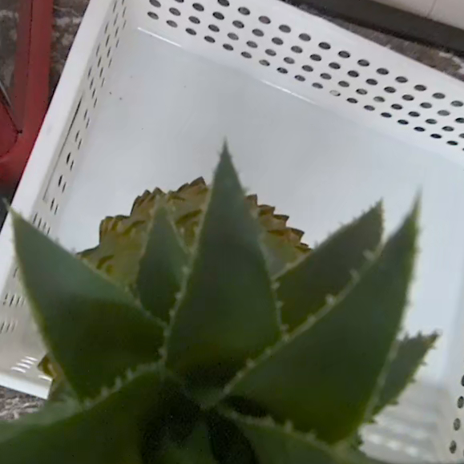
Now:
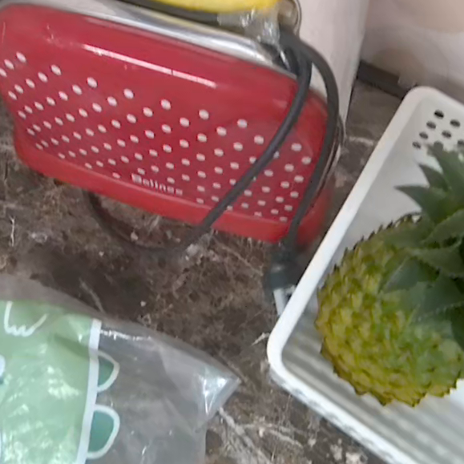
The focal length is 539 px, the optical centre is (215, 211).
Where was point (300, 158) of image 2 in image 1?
out of view
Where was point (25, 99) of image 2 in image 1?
out of view
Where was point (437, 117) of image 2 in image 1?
out of view
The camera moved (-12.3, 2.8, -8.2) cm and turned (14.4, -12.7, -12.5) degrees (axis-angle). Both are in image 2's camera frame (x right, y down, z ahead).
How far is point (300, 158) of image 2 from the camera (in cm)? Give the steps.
Same point in image 1: out of view, so can't triangulate
Estimated depth: about 34.8 cm
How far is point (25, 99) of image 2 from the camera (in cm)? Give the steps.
Same point in image 1: out of view, so can't triangulate
Estimated depth: about 38.0 cm
